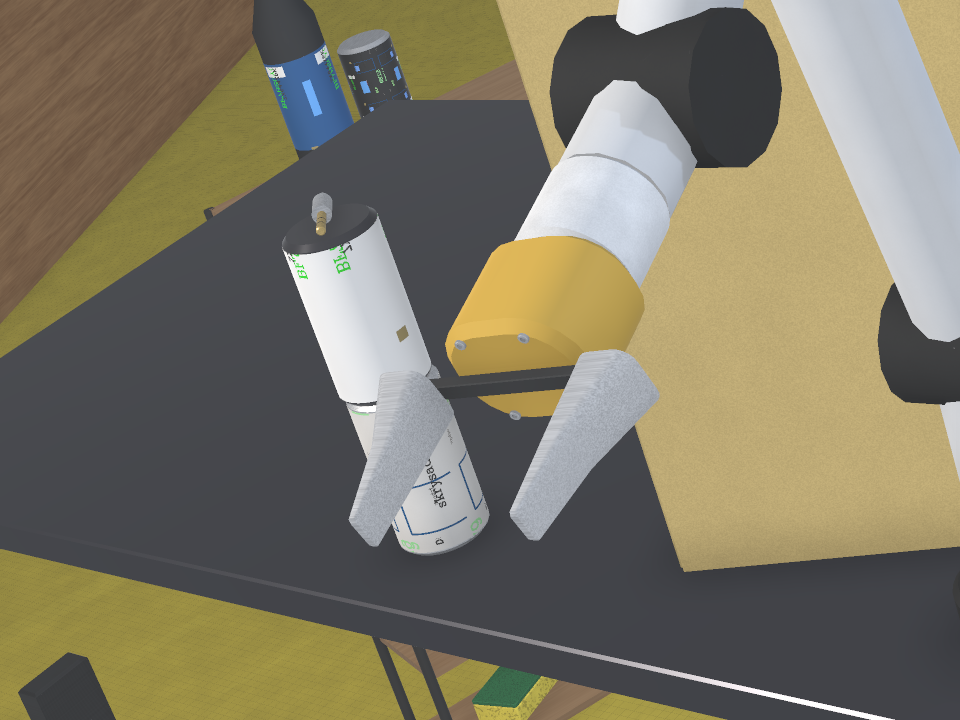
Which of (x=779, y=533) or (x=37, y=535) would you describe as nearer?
(x=779, y=533)

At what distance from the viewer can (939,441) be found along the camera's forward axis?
1.39 m

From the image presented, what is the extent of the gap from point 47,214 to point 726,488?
4.03 m

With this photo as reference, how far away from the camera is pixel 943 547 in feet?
4.66

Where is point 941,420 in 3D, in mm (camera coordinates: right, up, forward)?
(270, -35, 1377)

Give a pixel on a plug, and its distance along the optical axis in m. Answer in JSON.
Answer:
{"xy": [321, 212], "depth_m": 1.530}

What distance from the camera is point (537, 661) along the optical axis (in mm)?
1481

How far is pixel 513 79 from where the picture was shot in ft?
9.44

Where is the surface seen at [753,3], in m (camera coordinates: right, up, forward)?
(0.149, 0.195, 1.284)

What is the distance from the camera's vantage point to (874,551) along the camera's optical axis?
4.716ft

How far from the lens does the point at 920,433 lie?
138.6 centimetres

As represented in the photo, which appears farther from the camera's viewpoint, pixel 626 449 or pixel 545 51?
pixel 626 449

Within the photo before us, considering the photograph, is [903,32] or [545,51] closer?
[903,32]

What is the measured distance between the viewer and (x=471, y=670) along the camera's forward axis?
3.22 m

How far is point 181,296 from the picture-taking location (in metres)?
2.21

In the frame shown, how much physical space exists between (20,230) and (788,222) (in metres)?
4.02

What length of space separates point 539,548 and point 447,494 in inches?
2.87

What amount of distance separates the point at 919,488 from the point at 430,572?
35.7cm
